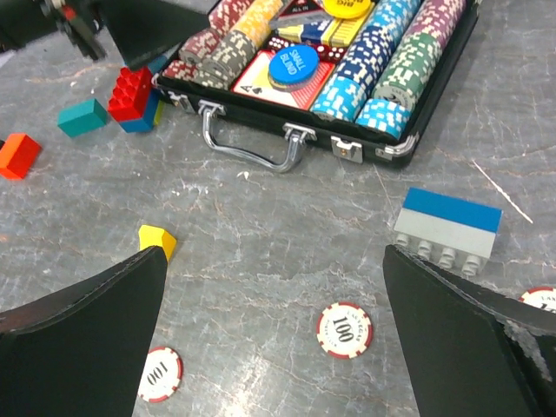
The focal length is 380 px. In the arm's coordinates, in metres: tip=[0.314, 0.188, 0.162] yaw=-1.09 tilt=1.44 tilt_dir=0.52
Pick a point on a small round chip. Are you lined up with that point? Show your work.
Small round chip: at (345, 323)
Where the gripper would land if it went straight down: (325, 338)
Gap right in the picture ≈ 0.015 m
Gap up in the picture ≈ 0.010 m
Picture right, in the arm's axes = (cos(yaw), sin(yaw)) = (cos(-1.09), sin(-1.09)) = (0.462, -0.887)
Picture up, in the arm's axes = (-sin(yaw), cos(yaw)) = (0.887, 0.462)
Move = gap right · picture right + gap up · picture up = 0.015 · (0.462, -0.887) + 0.010 · (0.887, 0.462) = (0.016, -0.009) m
Goal = tip + move = (0.314, 0.188) + (0.016, -0.009) = (0.330, 0.179) m
Distance to move = √(0.016² + (-0.009)²) = 0.018 m
Lined up (within 0.02 m)? 0.018 < 0.02, so yes
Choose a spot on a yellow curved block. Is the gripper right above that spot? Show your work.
Yellow curved block: at (155, 236)
Where the gripper would land if it went straight down: (325, 338)
Gap right in the picture ≈ -0.141 m
Gap up in the picture ≈ 0.088 m
Picture right, in the arm's axes = (cos(yaw), sin(yaw)) = (cos(-1.09), sin(-1.09)) = (0.462, -0.887)
Picture up, in the arm's axes = (-sin(yaw), cos(yaw)) = (0.887, 0.462)
Move = gap right · picture right + gap up · picture up = -0.141 · (0.462, -0.887) + 0.088 · (0.887, 0.462) = (0.013, 0.166) m
Goal = tip + move = (0.314, 0.188) + (0.013, 0.166) = (0.327, 0.354) m
Distance to move = √(0.013² + 0.166²) = 0.167 m
Lined up (within 0.02 m)? 0.167 ≥ 0.02, so no
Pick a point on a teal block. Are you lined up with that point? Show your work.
Teal block: at (83, 117)
Where the gripper would land if it went straight down: (325, 338)
Gap right in the picture ≈ -0.269 m
Gap up in the picture ≈ 0.262 m
Picture right, in the arm's axes = (cos(yaw), sin(yaw)) = (cos(-1.09), sin(-1.09)) = (0.462, -0.887)
Picture up, in the arm's axes = (-sin(yaw), cos(yaw)) = (0.887, 0.462)
Move = gap right · picture right + gap up · picture up = -0.269 · (0.462, -0.887) + 0.262 · (0.887, 0.462) = (0.108, 0.360) m
Goal = tip + move = (0.314, 0.188) + (0.108, 0.360) = (0.422, 0.548) m
Distance to move = √(0.108² + 0.360²) = 0.376 m
Lined up (within 0.02 m)? 0.376 ≥ 0.02, so no
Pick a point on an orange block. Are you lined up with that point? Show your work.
Orange block: at (12, 162)
Where the gripper would land if it went straight down: (325, 338)
Gap right in the picture ≈ -0.352 m
Gap up in the picture ≈ 0.212 m
Picture right, in the arm's axes = (cos(yaw), sin(yaw)) = (cos(-1.09), sin(-1.09)) = (0.462, -0.887)
Picture up, in the arm's axes = (-sin(yaw), cos(yaw)) = (0.887, 0.462)
Move = gap right · picture right + gap up · picture up = -0.352 · (0.462, -0.887) + 0.212 · (0.887, 0.462) = (0.025, 0.410) m
Goal = tip + move = (0.314, 0.188) + (0.025, 0.410) = (0.339, 0.598) m
Distance to move = √(0.025² + 0.410²) = 0.411 m
Lined up (within 0.02 m)? 0.411 ≥ 0.02, so no
